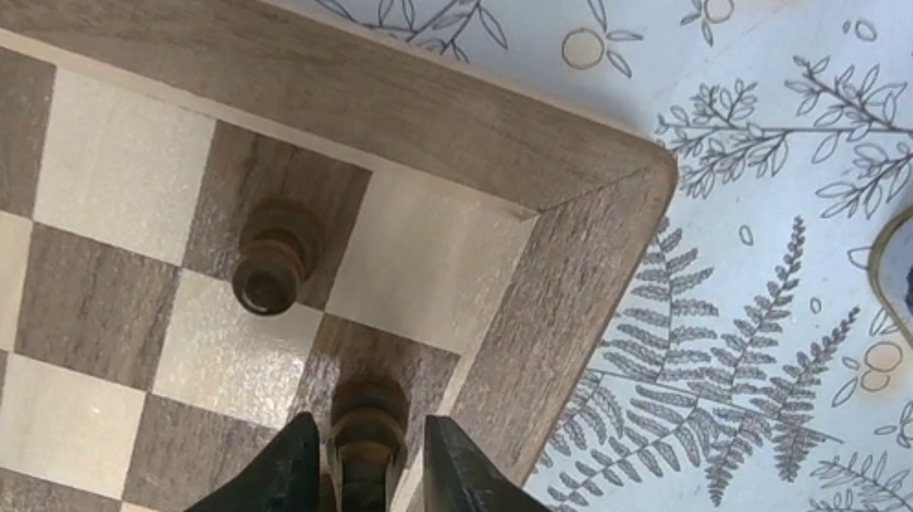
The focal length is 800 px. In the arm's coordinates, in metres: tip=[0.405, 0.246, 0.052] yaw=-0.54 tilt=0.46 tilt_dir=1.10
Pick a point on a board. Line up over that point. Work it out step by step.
Board: pixel (101, 123)
Spot straight below the gripper: (372, 431)
Offset right in the picture ≈ -0.050 m
Offset up in the picture ≈ 0.054 m
Picture right, in the arm's axes = (cos(yaw), sin(yaw)) = (cos(-0.54), sin(-0.54)) = (0.858, -0.514)
Picture up, in the arm's axes = (-sin(yaw), cos(yaw)) = (0.514, 0.858)
Move = offset right · picture right + offset up · picture up = -0.050 · (0.858, -0.514) + 0.054 · (0.514, 0.858) = (-0.015, 0.072) m
Goal = tip + move = (0.405, 0.246) + (-0.015, 0.072) = (0.390, 0.318) m
Distance to move = √((-0.015)² + 0.072²) = 0.074 m
Lined up to begin with (within 0.02 m)? 0.074 ≥ 0.02, so no
